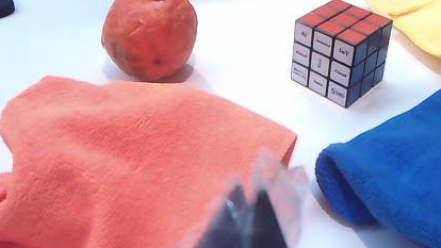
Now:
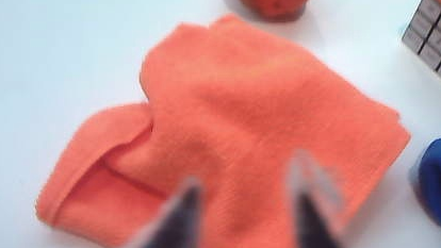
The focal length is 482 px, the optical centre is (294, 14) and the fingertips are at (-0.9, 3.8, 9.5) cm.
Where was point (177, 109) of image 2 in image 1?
[38, 141]
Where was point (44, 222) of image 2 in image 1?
out of view
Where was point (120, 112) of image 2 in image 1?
out of view
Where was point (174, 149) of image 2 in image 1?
[36, 182]
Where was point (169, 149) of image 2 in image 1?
[31, 183]
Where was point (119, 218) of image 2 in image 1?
out of view
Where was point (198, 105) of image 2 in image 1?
[62, 135]
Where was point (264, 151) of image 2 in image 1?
[143, 176]
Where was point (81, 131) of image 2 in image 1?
out of view
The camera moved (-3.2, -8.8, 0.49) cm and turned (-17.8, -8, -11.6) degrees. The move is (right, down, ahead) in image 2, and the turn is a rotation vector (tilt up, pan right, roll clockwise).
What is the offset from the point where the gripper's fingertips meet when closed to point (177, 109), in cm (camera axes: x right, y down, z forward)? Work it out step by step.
In image 1: (38, 141)
Lens distortion: small
Corrected for the turn = (38, 141) rotated by (17.8, 8, 11.6) degrees = (118, -57)
Disparity in y = -57 - 109 = -166 px
Pixels from centre = -57 - 14 = -71 px
Depth = (focal length × move down - pixels from centre × move ahead) / disparity = (482 × (-8.8) - (-71) × 0.49) / (-166) = (-4241.6 - (-34.79)) / (-166) = -4206.81 / (-166) = 25.3 cm
Right of the camera = (x - centre x) × depth / focal length = (177 - 294) × 25.3 / 482 = -6.1 cm
Down from the camera = (y - centre y) × depth / focal length = (109 - 14) × 25.3 / 482 = 5.0 cm
Offset = (right, down, depth) - fingertips = (-6.1, 5.0, 25.3) - (-0.9, 3.8, 9.5) = (-5.2, 1.2, 15.8) cm
Between the fingers? no
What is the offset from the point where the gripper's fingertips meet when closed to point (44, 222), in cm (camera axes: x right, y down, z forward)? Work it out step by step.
In image 1: out of view, so can't triangulate
Depth ≈ 25.0 cm
Right of the camera = (x - centre x) × depth / focal length = (44 - 294) × 25.0 / 482 = -13.0 cm
Down from the camera = (y - centre y) × depth / focal length = (222 - 14) × 25.0 / 482 = 10.8 cm
Offset = (right, down, depth) - fingertips = (-13.0, 10.8, 25.0) - (-0.9, 3.8, 9.5) = (-12.1, 7.0, 15.5) cm
Between the fingers? no
